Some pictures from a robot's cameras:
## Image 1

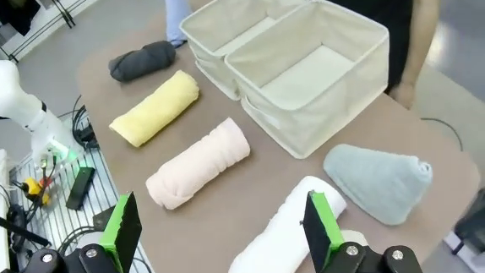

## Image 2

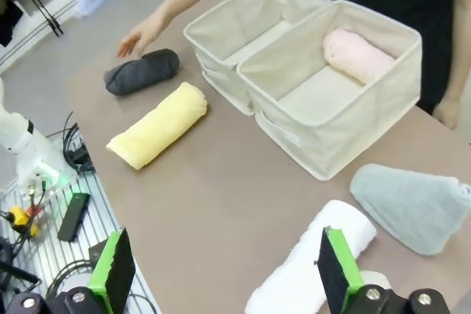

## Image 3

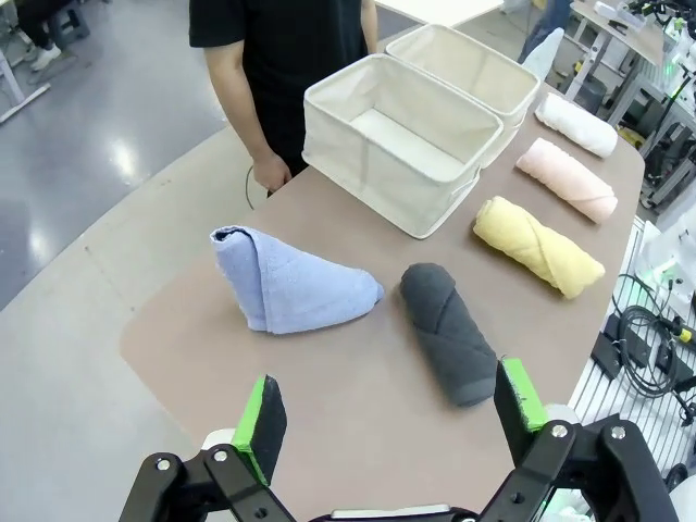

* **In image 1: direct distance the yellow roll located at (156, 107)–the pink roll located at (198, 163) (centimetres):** 21.2
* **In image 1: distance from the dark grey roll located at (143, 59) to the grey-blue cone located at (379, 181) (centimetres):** 70.9
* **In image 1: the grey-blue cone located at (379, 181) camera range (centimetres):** 37.1
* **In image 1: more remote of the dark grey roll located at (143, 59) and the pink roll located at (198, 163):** dark grey roll
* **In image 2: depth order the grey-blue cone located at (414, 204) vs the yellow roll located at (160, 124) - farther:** yellow roll
